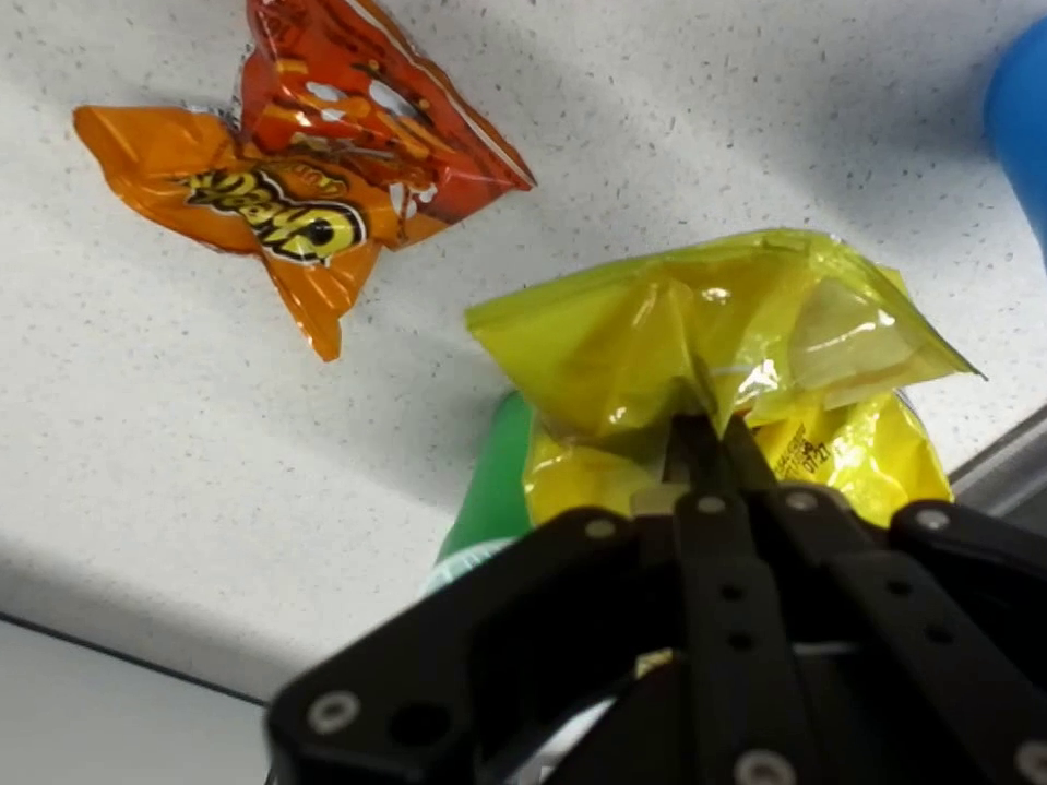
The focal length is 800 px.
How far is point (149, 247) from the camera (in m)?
0.338
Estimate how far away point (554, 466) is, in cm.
17.4
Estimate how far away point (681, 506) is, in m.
0.123
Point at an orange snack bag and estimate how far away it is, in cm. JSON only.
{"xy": [363, 159], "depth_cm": 26.5}
